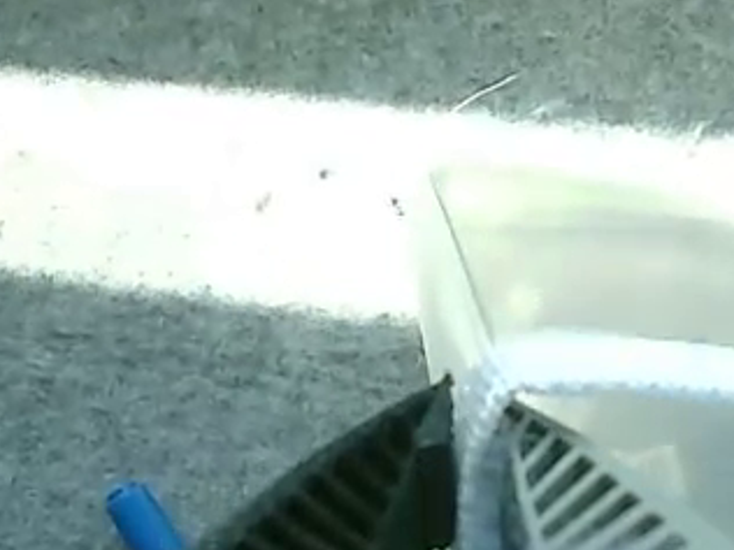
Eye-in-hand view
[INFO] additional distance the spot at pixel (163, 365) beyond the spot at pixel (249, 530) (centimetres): 18.7
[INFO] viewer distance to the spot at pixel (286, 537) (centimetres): 10.7
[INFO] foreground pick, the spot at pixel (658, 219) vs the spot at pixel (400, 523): spot at pixel (400, 523)
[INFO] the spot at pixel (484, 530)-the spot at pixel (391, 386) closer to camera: spot at pixel (484, 530)
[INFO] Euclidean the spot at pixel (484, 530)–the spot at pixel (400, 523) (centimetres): 2.0
